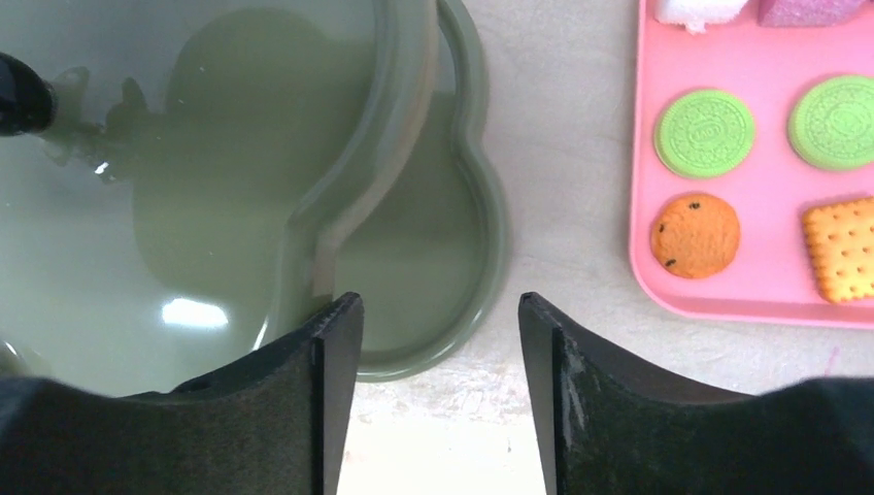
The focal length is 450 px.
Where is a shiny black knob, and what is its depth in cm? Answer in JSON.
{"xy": [26, 92], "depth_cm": 13.3}
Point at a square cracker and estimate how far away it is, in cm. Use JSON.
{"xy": [839, 224], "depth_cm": 21.0}
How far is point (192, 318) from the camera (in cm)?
14.2
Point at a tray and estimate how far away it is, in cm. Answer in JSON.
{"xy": [766, 64], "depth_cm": 22.3}
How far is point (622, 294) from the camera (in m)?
0.24
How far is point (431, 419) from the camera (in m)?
0.26
